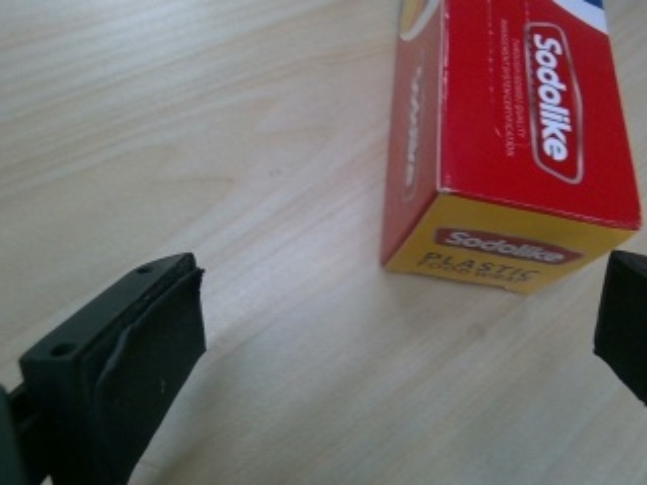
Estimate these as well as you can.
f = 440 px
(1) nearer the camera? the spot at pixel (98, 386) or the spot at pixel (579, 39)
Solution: The spot at pixel (98, 386).
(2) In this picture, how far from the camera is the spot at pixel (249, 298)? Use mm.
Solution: 133mm.
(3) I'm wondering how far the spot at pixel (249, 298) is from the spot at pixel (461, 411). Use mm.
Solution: 72mm.
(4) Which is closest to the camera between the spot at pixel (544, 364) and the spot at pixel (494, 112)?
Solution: The spot at pixel (494, 112).
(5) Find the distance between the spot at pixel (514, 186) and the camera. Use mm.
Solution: 99mm.
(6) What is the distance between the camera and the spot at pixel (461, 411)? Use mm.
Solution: 127mm.
